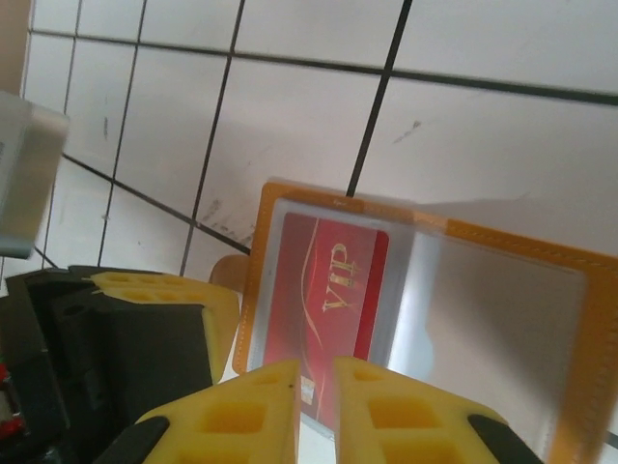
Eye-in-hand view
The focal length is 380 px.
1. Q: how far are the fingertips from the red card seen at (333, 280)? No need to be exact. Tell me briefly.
Measured from the fingertips, the red card seen at (333, 280) is 7 cm away.
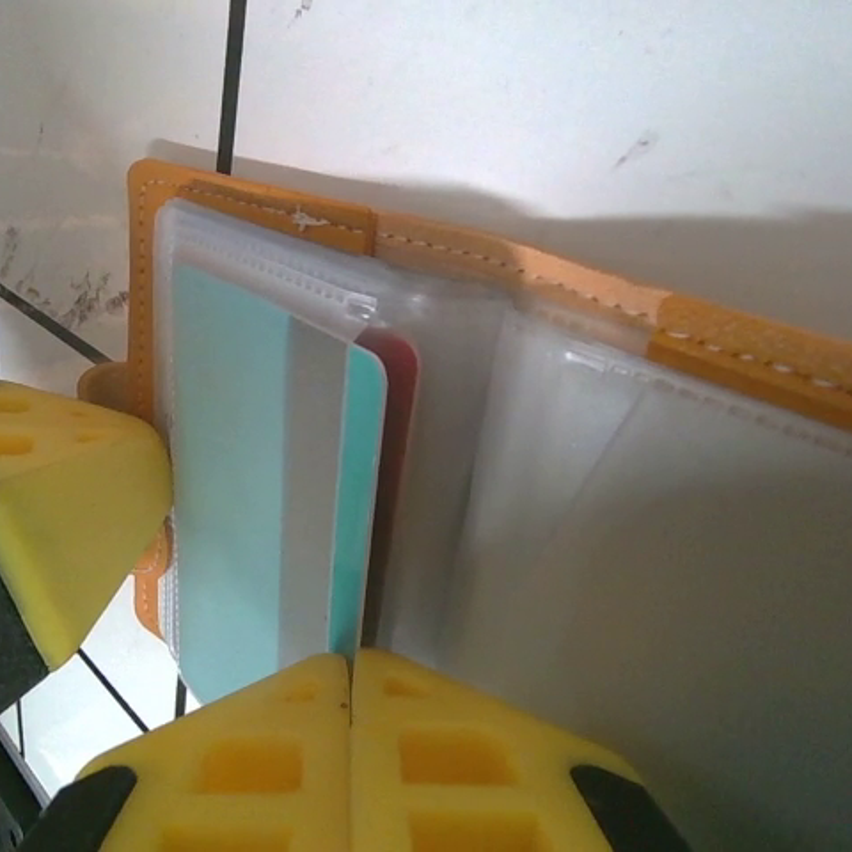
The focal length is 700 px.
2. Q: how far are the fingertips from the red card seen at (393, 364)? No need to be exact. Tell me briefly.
Measured from the fingertips, the red card seen at (393, 364) is 4 cm away.
